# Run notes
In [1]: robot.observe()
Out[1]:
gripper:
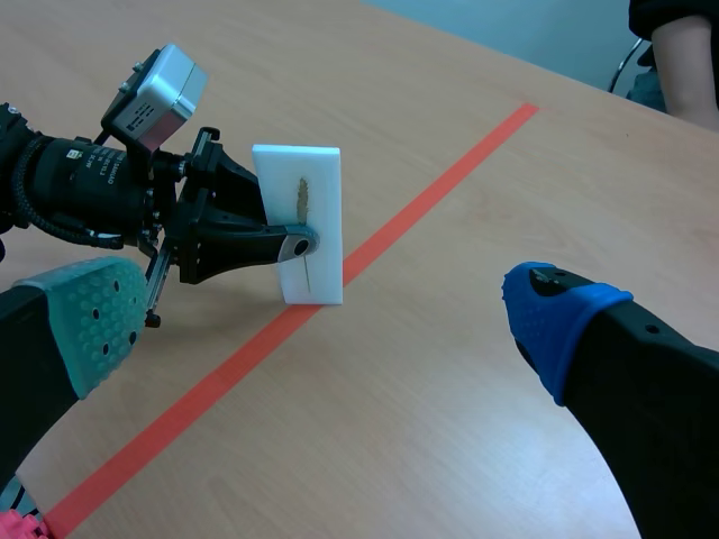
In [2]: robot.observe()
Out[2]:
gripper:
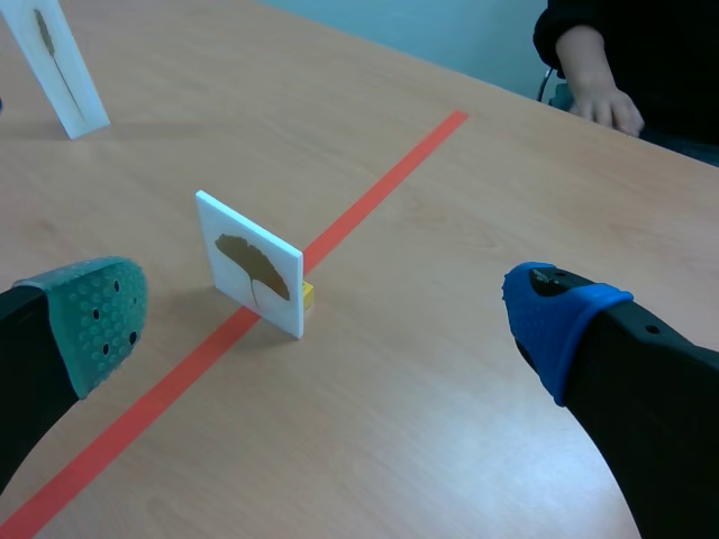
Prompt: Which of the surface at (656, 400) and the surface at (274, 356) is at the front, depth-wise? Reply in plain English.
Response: Depth-wise, of the surface at (656, 400) and the surface at (274, 356), the nearer is the surface at (656, 400).

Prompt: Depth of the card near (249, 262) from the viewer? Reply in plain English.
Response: Judging by eye, the card near (249, 262) is 31.0 centimetres from the camera.

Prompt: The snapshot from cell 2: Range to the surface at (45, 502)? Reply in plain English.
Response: The surface at (45, 502) appears at a camera distance of 26.5 centimetres.

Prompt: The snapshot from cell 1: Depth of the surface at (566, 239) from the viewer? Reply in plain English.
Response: Looking through the camera, the surface at (566, 239) is about 40.1 centimetres away.

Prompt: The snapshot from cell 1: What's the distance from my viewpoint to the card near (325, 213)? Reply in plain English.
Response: Seen from the camera, the card near (325, 213) lies at a depth of 28.3 centimetres.

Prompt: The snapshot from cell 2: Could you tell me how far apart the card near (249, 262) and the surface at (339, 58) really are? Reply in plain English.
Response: distance from the card near (249, 262) to the surface at (339, 58) is roughly 44.4 centimetres

